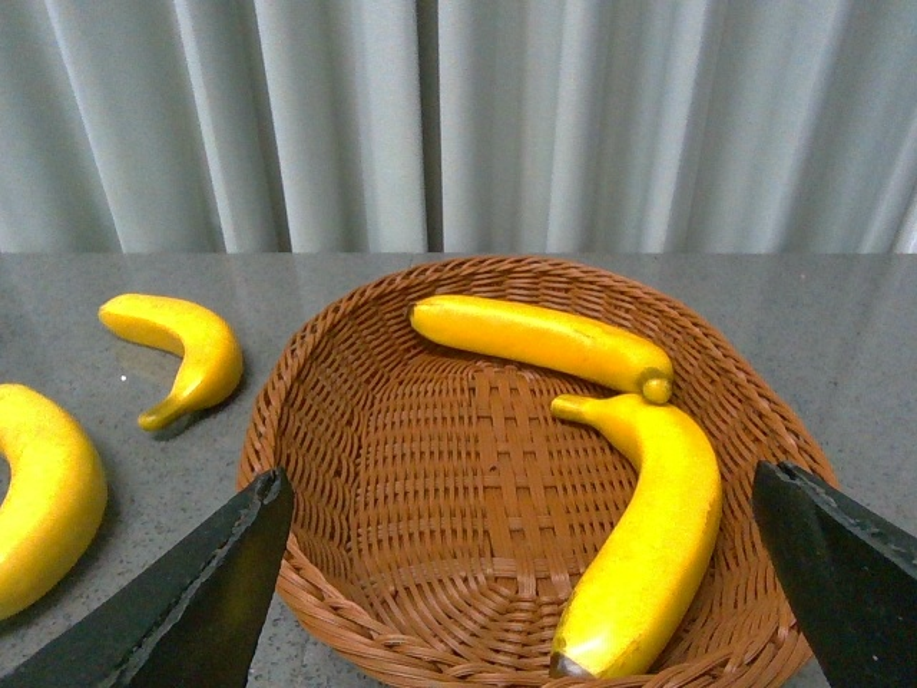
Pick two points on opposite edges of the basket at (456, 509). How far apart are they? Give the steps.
Real span ≈ 24.6 cm
Edge pixels: (239, 472), (831, 472)
Span in pixels = 831 - 239 = 592 px
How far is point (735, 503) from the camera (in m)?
0.267
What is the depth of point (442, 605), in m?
0.246
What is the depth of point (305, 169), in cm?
60.4
